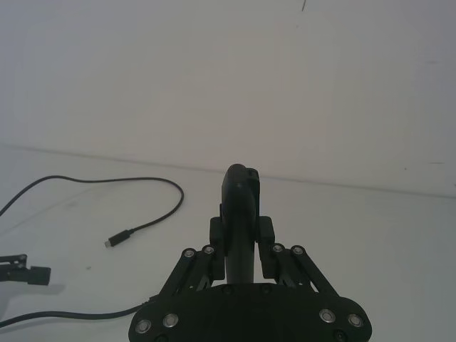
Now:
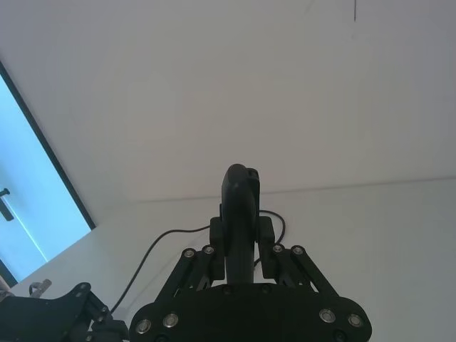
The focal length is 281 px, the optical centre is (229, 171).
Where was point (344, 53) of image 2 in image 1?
[286, 40]
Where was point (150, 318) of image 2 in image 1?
on the gripper
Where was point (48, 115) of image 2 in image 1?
out of view
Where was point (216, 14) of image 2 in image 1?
out of view
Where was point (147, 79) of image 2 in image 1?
out of view
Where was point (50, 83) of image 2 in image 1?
out of view
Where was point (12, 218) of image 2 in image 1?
out of view
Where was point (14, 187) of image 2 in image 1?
out of view
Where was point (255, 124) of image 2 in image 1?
[179, 87]
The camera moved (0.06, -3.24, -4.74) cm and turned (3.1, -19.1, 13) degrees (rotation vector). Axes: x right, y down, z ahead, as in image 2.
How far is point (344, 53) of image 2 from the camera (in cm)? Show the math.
Same point in image 1: (286, 40)
Lens distortion: small
Corrected for the turn = (286, 40) rotated by (-3.1, 19.1, -13) degrees = (357, 23)
Shift in y = 23 - 53 = -30 px
Pixels from centre = 23 - 171 = -148 px
Depth = (focal length × move down - pixels from centre × move ahead) / shift = (281 × (-3.24) - (-148) × (-4.74)) / (-30) = (-910.44 - 701.52) / (-30) = -1611.96 / (-30) = 53.7 cm
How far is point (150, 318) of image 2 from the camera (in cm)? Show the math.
Same point in image 1: it moves with the camera, so can't triangulate
Estimated depth ≈ 9.9 cm
